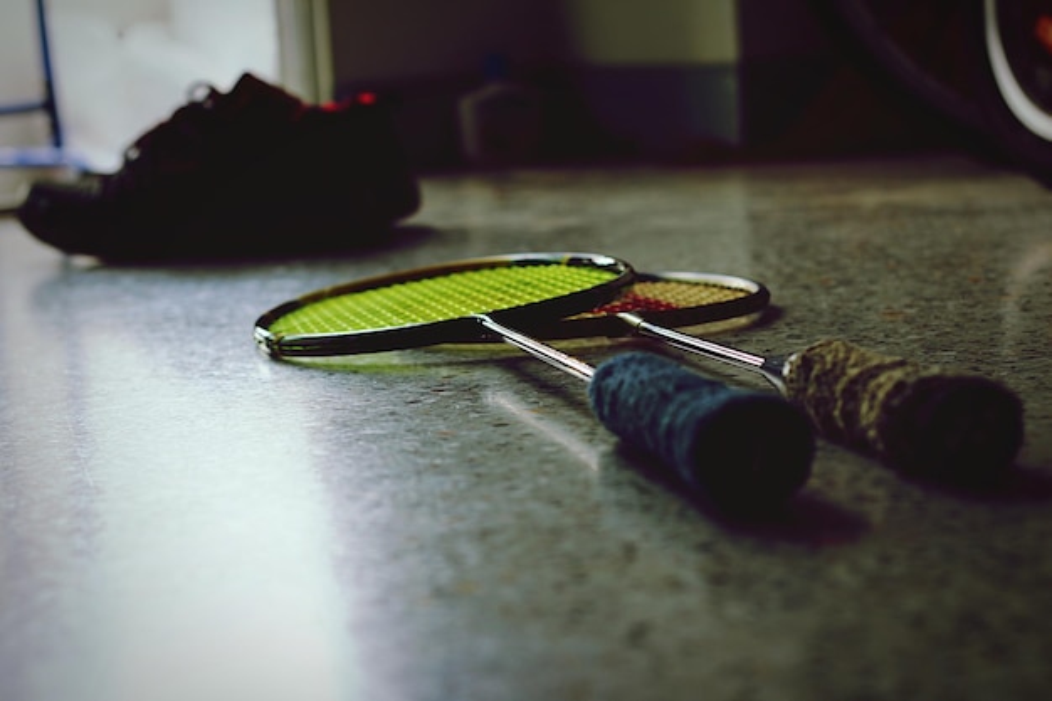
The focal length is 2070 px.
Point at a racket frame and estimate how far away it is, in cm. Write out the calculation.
Location: (442, 326)
Edges: (257, 340), (634, 273)
Span in the image = sqrt((634 - 257)^2 + (340 - 273)^2) = 383 px
Real span: about 18.6 cm
Distance from the camera = focal length * real span / span in the image = 2070 * 18.6 / 383 = 100.5 cm
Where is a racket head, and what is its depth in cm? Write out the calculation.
Location: (439, 303)
Edges: (254, 337), (634, 273)
Span in the image = sqrt((634 - 254)^2 + (337 - 273)^2) = 385 px
Real span: about 20.6 cm
Distance from the camera = focal length * real span / span in the image = 2070 * 20.6 / 385 = 110.8 cm
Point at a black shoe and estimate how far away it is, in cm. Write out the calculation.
Location: (237, 182)
Edges: (19, 216), (402, 158)
Span in the image = sqrt((402 - 19)^2 + (216 - 158)^2) = 387 px
Real span: about 29.9 cm
Distance from the camera = focal length * real span / span in the image = 2070 * 29.9 / 387 = 159.9 cm
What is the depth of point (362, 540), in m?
0.799
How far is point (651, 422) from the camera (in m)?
0.806
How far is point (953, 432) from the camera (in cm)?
78.9
